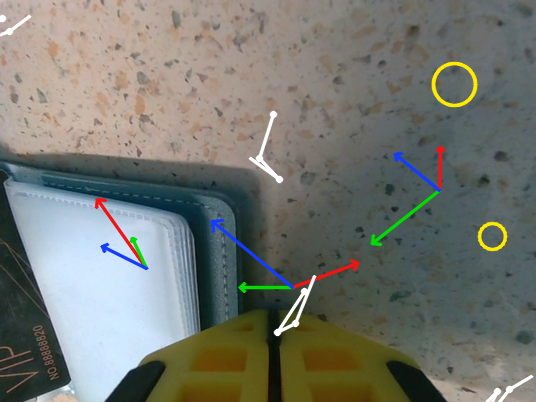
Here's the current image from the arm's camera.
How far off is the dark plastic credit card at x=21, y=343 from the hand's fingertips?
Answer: 9.4 centimetres from the fingertips.
